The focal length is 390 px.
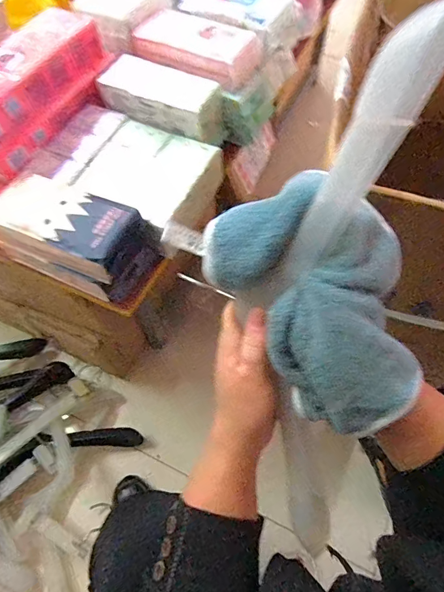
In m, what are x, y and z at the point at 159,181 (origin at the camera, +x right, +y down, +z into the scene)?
(-0.083, -0.154, 0.537)

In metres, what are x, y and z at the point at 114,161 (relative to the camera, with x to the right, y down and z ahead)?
(-0.147, -0.185, 0.552)

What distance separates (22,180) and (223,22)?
380 mm

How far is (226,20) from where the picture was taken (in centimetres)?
60.1

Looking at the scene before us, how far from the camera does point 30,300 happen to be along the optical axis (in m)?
0.796

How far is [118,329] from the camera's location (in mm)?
908

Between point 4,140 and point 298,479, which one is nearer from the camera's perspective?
point 4,140

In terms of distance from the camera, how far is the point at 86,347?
32.36 inches

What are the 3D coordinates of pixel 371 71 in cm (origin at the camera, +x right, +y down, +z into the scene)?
(7.8, -11.6, 20.2)

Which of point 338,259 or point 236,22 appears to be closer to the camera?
point 338,259

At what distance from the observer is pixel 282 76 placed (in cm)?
68.5

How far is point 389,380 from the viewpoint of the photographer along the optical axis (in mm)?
269

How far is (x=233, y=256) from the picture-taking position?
289 millimetres

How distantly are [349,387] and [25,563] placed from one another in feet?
2.641

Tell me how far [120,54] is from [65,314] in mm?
471

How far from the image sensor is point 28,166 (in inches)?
21.53

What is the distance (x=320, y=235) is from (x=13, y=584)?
879 millimetres

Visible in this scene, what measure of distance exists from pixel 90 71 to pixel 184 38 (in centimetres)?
14.9

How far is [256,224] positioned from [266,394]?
0.133 m

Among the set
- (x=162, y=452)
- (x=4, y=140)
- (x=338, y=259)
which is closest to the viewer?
(x=338, y=259)

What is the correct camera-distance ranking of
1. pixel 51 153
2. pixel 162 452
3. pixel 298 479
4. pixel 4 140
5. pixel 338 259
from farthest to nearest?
pixel 162 452, pixel 298 479, pixel 51 153, pixel 4 140, pixel 338 259

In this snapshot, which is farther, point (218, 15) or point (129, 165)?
point (218, 15)

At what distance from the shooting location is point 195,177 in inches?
21.06
